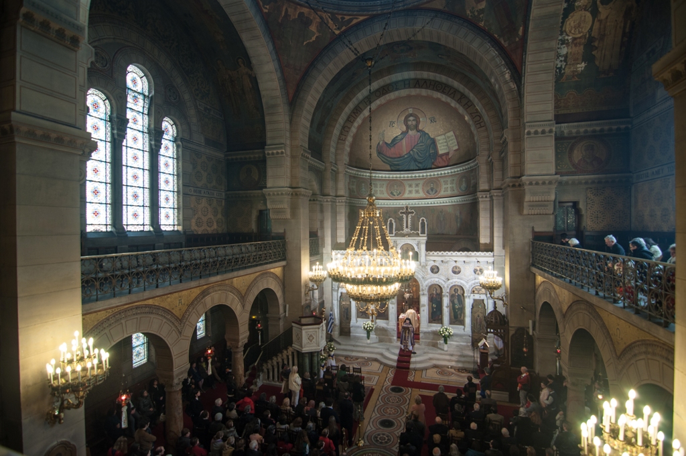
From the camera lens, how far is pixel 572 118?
10.8 metres

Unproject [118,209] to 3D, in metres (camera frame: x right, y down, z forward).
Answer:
(-6.66, -0.55, 10.61)

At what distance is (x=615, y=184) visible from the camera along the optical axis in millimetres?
10672

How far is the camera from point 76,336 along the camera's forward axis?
5637 mm

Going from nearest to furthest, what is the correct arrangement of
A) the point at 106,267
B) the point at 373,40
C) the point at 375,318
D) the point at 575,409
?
1. the point at 106,267
2. the point at 575,409
3. the point at 373,40
4. the point at 375,318

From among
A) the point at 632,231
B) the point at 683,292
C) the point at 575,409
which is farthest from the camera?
the point at 632,231

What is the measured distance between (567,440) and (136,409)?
32.9 feet

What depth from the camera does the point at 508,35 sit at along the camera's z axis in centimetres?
1095

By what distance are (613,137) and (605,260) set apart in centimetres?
656

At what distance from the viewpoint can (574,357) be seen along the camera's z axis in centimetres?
793

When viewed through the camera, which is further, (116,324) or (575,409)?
(575,409)

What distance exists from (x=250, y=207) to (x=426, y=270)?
8889 mm

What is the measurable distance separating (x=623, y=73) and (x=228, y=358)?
51.6 ft

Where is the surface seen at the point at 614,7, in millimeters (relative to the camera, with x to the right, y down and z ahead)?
(6972, -5666, 9164)

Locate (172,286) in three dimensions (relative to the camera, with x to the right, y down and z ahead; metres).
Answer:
(-3.97, 1.35, 8.31)

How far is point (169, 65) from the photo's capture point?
12453 millimetres

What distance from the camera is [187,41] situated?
522 inches

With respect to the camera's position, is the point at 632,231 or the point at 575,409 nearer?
the point at 575,409

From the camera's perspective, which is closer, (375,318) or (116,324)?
(116,324)

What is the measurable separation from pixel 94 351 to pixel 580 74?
13493mm

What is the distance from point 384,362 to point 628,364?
10629 millimetres

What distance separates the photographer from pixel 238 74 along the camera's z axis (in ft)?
45.1

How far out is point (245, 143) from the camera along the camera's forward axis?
15172mm
